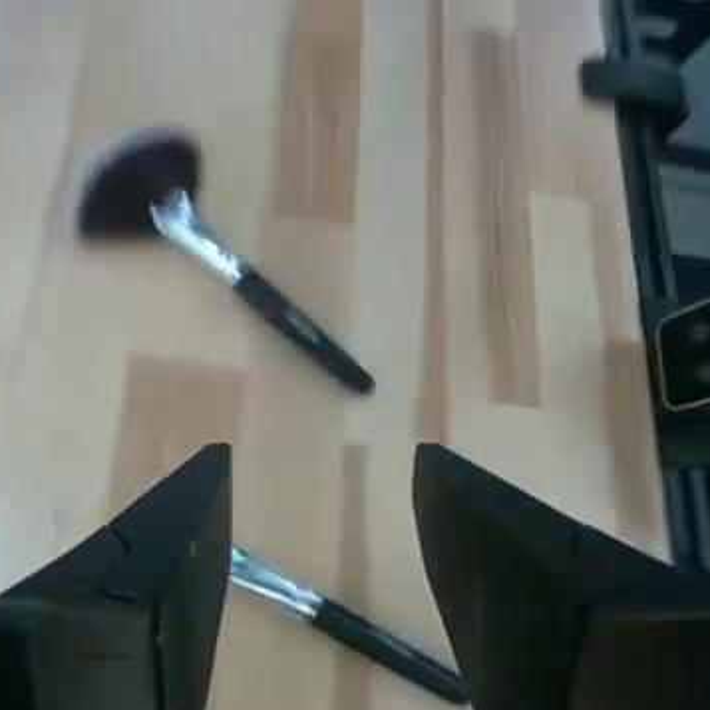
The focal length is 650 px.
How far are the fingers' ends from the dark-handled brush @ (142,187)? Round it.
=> 8 in
